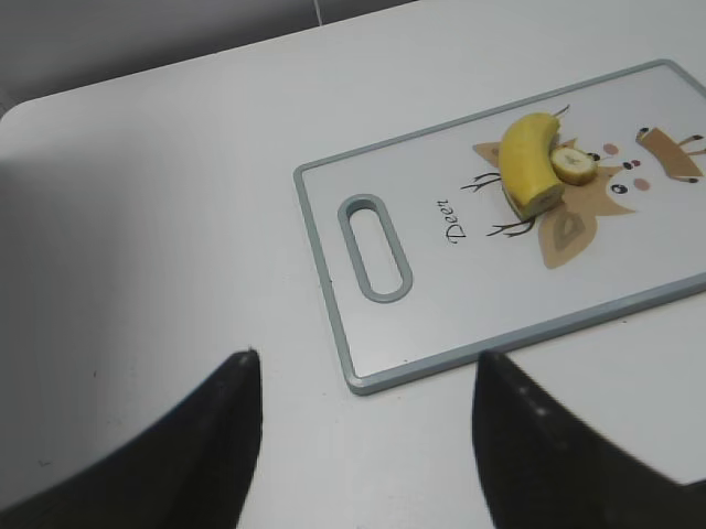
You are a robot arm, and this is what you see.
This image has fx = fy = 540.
The spot at column 331, row 88 is how far from the camera?
[A] 54.5 cm
[B] 79.5 cm
[A] 54.5 cm
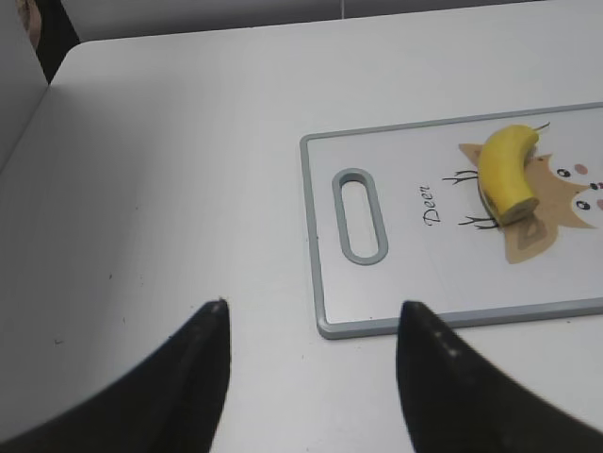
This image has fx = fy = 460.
The spot at column 316, row 186 is how far from the camera?
[A] 42.9 cm
[B] 79.4 cm
[A] 42.9 cm
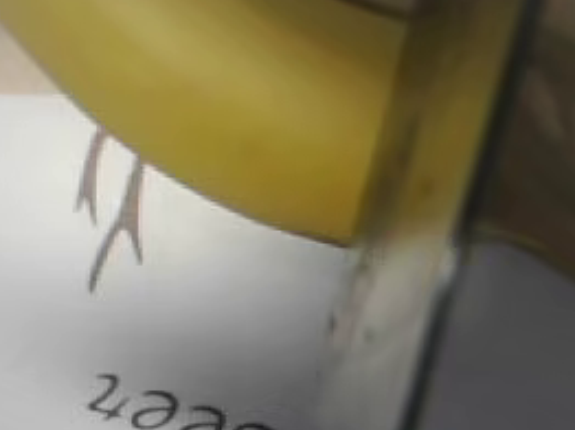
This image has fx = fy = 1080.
The spot at column 255, row 3 is how far from the camera?
[A] 34.5 cm
[B] 16.3 cm
[B] 16.3 cm
